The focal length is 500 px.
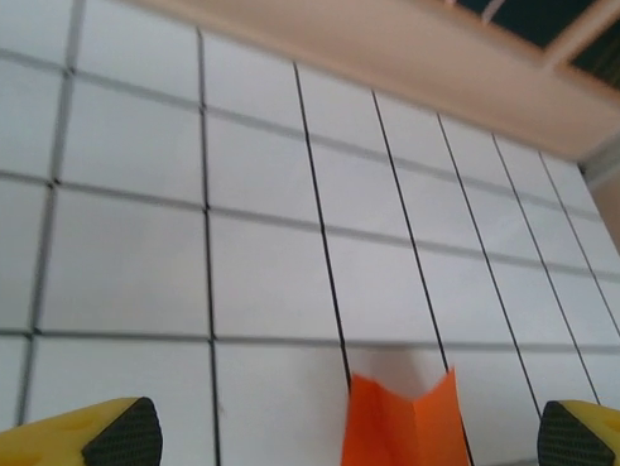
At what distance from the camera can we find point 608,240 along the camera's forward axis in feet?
2.221

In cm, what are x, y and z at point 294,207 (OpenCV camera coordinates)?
(-1.2, -2.1, 41.6)

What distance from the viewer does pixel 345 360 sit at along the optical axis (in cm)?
36.3

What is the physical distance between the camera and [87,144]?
0.353 meters

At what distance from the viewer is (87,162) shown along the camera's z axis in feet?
1.134

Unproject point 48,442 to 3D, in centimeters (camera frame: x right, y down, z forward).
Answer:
(-3.8, 3.1, 7.5)

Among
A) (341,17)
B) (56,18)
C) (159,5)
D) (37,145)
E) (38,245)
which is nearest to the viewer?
(38,245)

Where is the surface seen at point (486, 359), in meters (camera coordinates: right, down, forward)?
(0.158, 0.113, 0.435)

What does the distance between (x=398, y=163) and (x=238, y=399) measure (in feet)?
1.005

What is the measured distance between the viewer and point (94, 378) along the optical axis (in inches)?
10.98

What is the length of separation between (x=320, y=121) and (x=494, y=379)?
28.9 centimetres

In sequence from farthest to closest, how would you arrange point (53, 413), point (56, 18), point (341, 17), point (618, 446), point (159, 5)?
1. point (341, 17)
2. point (159, 5)
3. point (56, 18)
4. point (53, 413)
5. point (618, 446)

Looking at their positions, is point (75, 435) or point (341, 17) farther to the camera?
point (341, 17)

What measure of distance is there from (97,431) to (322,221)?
351mm

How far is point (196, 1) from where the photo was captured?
0.479 meters

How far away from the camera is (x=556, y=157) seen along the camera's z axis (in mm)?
727

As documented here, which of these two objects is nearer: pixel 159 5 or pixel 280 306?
pixel 280 306

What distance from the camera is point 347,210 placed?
446 mm

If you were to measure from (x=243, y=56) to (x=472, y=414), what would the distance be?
38.3 centimetres

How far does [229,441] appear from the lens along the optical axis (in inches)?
11.63

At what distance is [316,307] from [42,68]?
26.0cm

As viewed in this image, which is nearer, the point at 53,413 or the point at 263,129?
the point at 53,413

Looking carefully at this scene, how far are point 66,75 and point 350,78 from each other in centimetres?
29.4
